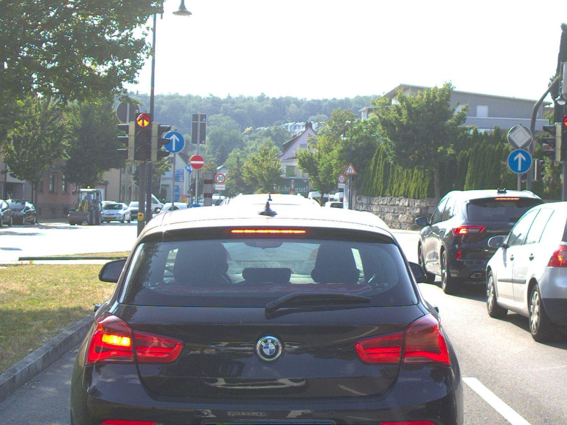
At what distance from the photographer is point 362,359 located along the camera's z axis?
15.8 feet

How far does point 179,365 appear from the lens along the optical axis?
491 centimetres

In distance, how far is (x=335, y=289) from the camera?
5.54 meters

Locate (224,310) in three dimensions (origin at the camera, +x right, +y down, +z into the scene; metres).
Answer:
(-0.24, 0.40, 4.98)

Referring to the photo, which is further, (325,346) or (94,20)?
(94,20)

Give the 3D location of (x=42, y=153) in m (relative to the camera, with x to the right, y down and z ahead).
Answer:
(-15.18, -3.72, 76.30)

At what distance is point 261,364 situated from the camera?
4863mm

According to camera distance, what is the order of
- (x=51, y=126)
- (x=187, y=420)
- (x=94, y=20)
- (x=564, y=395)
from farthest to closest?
(x=51, y=126)
(x=94, y=20)
(x=564, y=395)
(x=187, y=420)

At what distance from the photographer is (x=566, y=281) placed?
12.1m

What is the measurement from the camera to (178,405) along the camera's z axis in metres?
4.93

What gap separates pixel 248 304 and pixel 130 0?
12.3 meters

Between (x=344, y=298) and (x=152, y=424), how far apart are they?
1.10 metres

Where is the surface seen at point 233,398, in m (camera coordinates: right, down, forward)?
(-0.20, 0.74, 4.84)

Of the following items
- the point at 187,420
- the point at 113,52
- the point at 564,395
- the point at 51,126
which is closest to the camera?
the point at 187,420

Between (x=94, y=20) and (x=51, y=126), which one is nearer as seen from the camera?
(x=94, y=20)

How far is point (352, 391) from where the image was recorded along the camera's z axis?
4.87 metres

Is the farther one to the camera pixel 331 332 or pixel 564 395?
pixel 564 395

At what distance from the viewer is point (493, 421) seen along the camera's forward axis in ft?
27.1

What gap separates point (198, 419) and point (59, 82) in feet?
41.9

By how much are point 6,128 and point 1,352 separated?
53.2 metres

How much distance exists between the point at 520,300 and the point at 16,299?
662 cm

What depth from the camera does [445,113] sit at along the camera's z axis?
6223cm

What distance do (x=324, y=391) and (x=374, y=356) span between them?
0.80 feet
